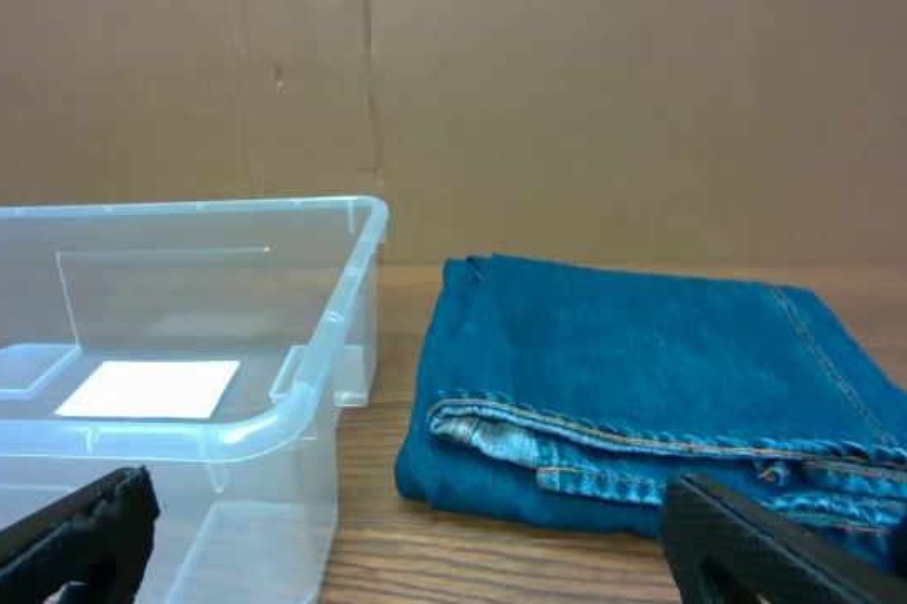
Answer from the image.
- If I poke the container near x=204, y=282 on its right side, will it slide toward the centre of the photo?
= no
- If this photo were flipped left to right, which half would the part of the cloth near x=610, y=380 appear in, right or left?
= left
